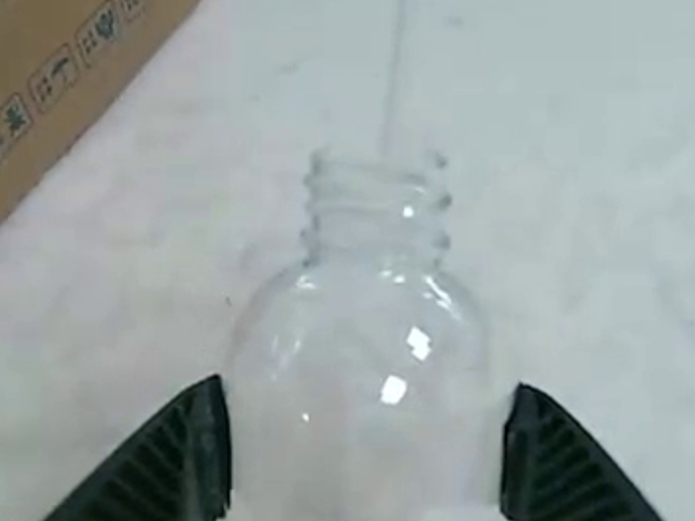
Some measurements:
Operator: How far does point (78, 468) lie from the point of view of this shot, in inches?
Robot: 8.2 inches
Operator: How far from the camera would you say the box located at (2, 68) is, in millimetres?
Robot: 233 millimetres
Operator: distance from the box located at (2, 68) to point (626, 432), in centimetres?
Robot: 17.9 centimetres
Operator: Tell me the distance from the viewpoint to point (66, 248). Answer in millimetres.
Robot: 248 millimetres
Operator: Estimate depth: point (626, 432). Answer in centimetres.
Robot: 20.3 centimetres
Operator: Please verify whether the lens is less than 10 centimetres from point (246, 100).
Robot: nope
